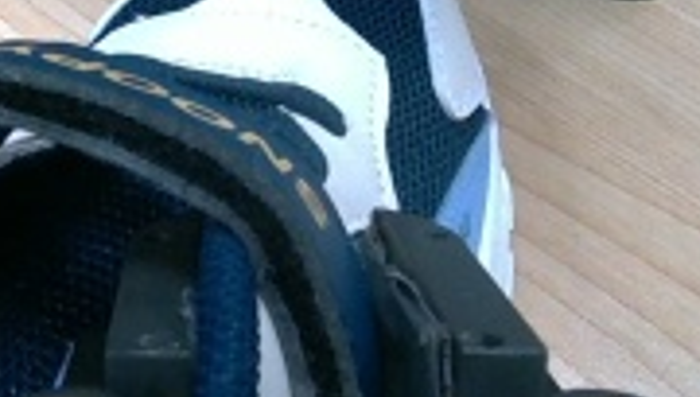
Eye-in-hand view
Give me the range from the camera to pixel (682,344). In centimeters, please. Reply in plain English.
Answer: Close to 17.1 cm.
What's the depth to pixel (351,274) (centimeters)? Reply in plain English.
Answer: Pixel (351,274) sits about 8.9 cm away.
Is it pixel (289,363) or pixel (64,289) that's closer to the camera? Reply in plain English.
Answer: Pixel (289,363), it seems.
Kindly provide the distance between pixel (682,344) and pixel (351,274). In centimeters, please. Reply in plain English.
Answer: Roughly 10.5 cm.
Depth ordering question: pixel (122,204) in front of pixel (153,258) relative to the camera?
Answer: No.
Range to pixel (5,200) (centimeters)? Reply in plain English.
Answer: 10.1 cm.
